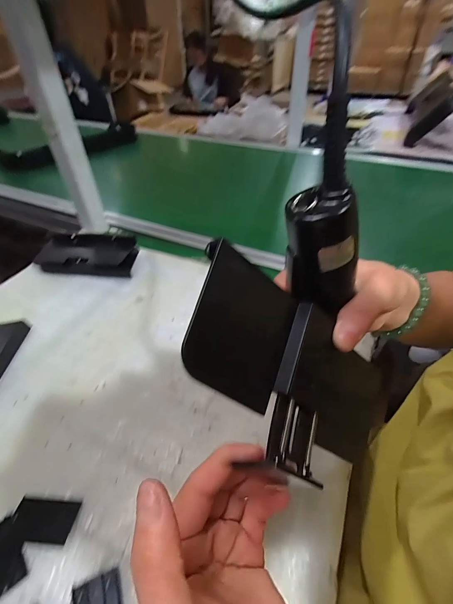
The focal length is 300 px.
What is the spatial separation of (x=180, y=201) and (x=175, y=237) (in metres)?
0.757

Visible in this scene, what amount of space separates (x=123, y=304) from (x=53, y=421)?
0.195 metres

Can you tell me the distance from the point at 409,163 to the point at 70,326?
3.268ft

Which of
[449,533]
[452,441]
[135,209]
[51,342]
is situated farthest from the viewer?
[135,209]

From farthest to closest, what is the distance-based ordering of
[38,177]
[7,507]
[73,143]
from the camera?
1. [38,177]
2. [73,143]
3. [7,507]

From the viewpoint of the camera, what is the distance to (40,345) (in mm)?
413

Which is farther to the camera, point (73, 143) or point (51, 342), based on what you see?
point (73, 143)

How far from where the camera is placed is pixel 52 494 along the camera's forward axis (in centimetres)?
28.3

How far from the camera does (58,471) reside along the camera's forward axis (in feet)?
0.976

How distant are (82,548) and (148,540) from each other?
0.692 feet

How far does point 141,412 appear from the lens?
33.9 centimetres

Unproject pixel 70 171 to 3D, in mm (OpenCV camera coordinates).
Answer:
(-287, -241, 557)

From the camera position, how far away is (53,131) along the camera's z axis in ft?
1.647

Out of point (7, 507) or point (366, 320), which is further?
point (7, 507)

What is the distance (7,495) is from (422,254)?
77.1cm

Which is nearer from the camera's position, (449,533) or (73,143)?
(449,533)

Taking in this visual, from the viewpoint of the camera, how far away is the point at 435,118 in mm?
899

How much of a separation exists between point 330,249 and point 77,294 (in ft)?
1.477

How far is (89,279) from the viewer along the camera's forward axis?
0.522m

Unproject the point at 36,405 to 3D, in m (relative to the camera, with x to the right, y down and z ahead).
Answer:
(-0.216, 0.118, 0.343)

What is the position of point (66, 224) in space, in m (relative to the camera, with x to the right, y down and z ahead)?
(-0.403, -0.194, 0.761)

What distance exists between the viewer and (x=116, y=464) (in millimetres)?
302

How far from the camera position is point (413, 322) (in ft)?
0.913
